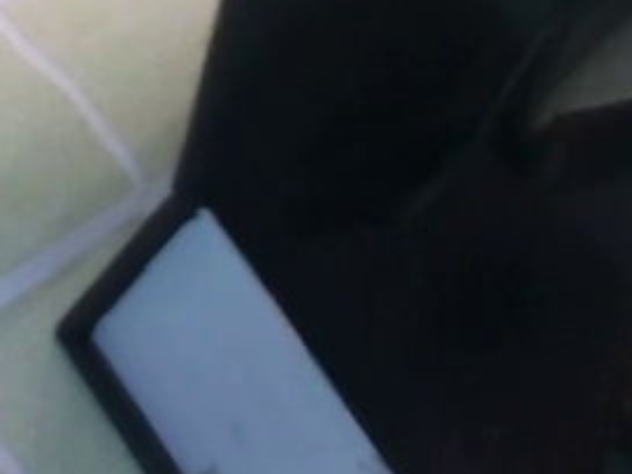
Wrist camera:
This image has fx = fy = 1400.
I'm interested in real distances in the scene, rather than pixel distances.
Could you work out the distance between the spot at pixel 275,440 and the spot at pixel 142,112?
0.069 m
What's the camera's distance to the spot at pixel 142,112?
0.219 m
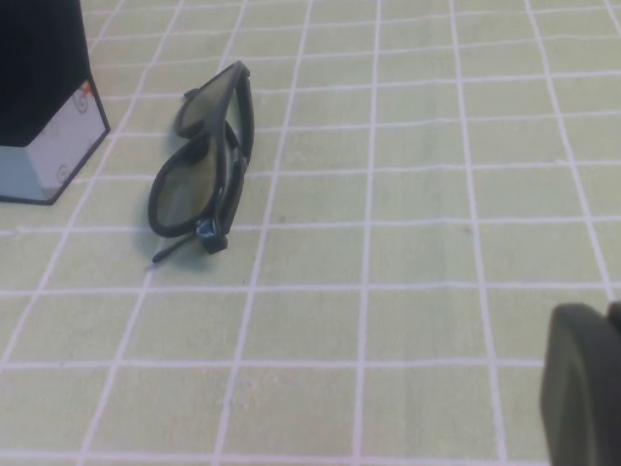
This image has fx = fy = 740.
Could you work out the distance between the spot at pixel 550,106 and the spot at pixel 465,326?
0.163 m
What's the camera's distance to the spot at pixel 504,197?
0.353 m
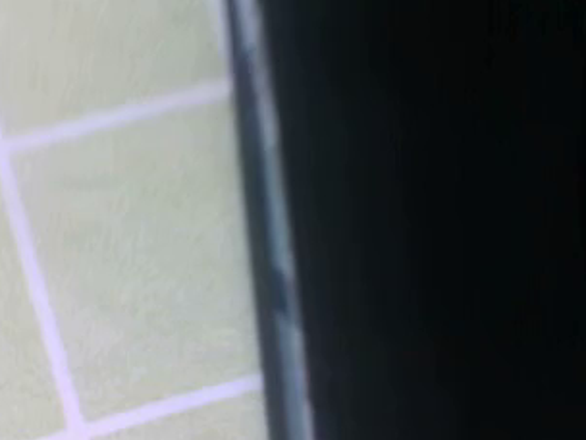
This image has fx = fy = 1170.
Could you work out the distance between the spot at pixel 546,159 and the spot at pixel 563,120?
0.006 m
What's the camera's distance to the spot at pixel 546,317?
0.177 m
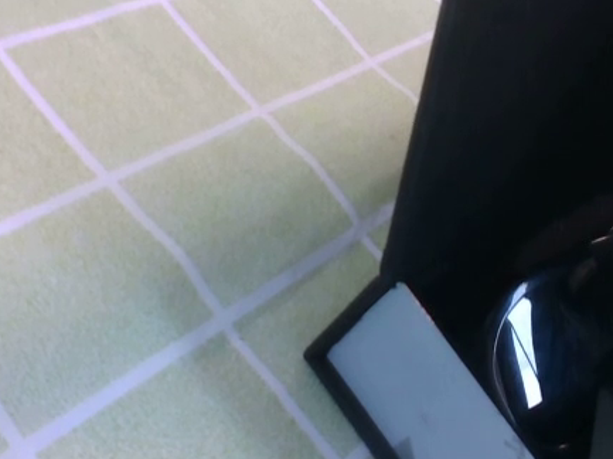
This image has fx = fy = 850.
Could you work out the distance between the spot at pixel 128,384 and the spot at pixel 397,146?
0.106 m
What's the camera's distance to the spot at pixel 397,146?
0.234 m
